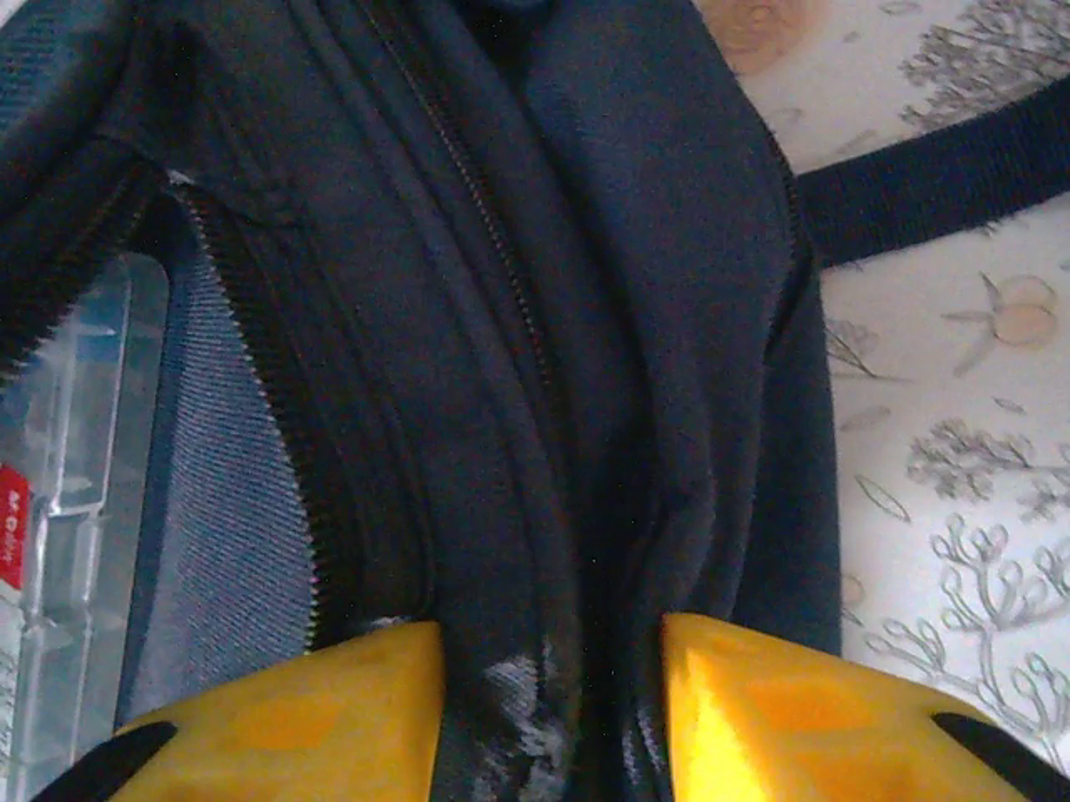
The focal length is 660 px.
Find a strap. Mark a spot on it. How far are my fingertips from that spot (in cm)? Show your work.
Where the fingertips would meet: pixel (548, 648), depth ≈ 9.3 cm
Strap: pixel (978, 171), depth ≈ 14.3 cm
Ahead = object depth − fingertip depth = 14.3 − 9.3 = 5.0 cm
Right of the fingertips ≈ 9.6 cm
Down from the fingertips ≈ -8.6 cm
Straight-line distance = √(ahead² + right² + down²) = √(5.0² + 9.6² + (-8.6)²) = 13.8 cm
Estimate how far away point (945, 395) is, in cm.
14.5
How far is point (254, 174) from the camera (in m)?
0.093
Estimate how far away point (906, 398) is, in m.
0.148
